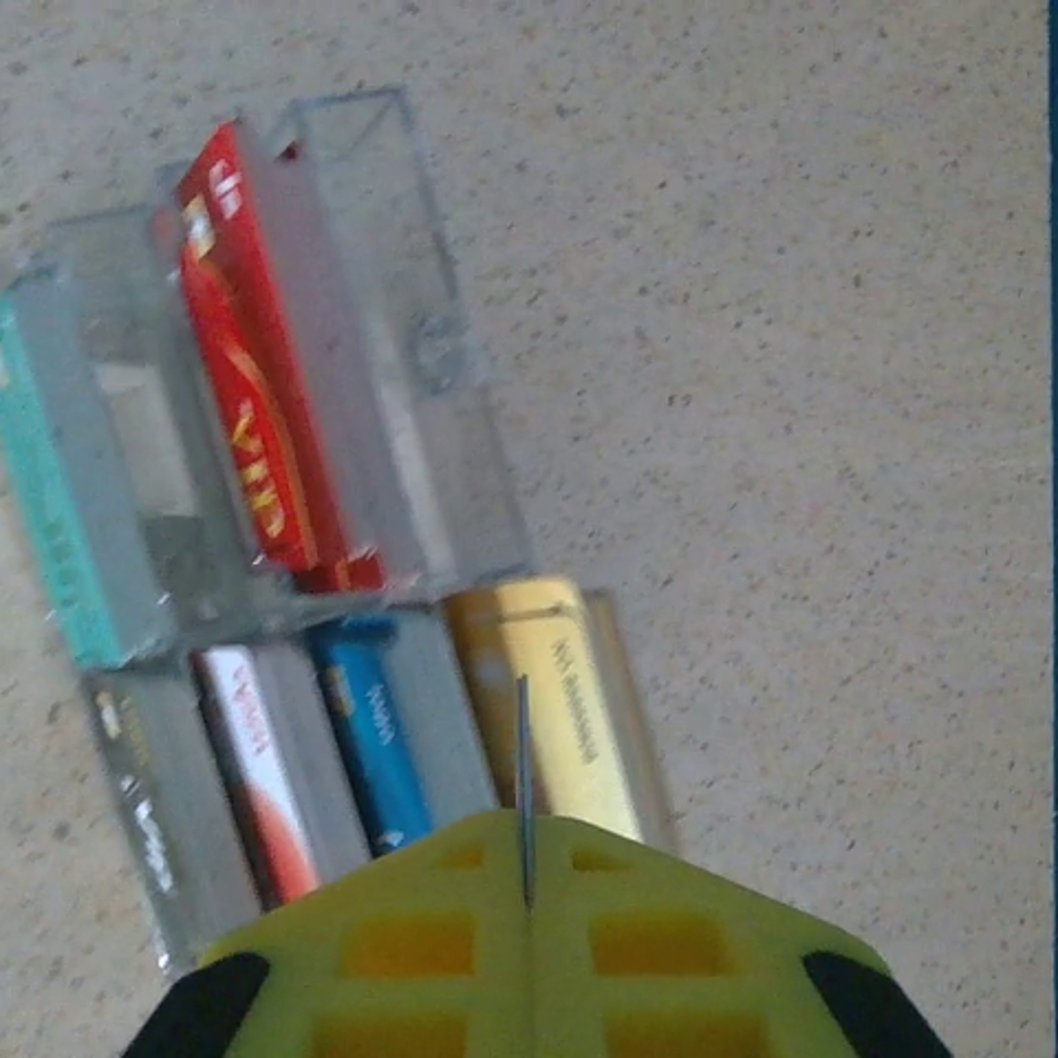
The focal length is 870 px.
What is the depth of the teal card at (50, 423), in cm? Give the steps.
Actual size ≈ 8.3 cm
Edge pixels: (6, 290), (129, 660)
Size in the image = √((129 − 6)² + (660 − 290)²) = 390 px
Depth = focal length × actual size ÷ size in the image = 870 × 8.3 ÷ 390 = 18.5 cm
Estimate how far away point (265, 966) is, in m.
0.062
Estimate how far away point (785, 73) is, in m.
0.331
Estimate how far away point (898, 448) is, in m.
0.348
